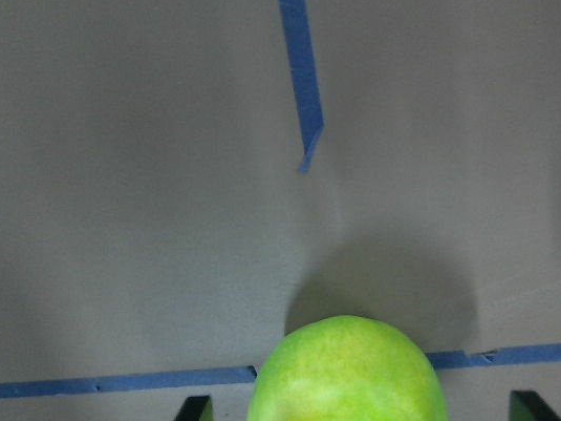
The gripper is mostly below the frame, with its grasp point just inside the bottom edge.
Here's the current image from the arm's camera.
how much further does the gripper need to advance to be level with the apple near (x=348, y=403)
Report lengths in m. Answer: 0.017 metres
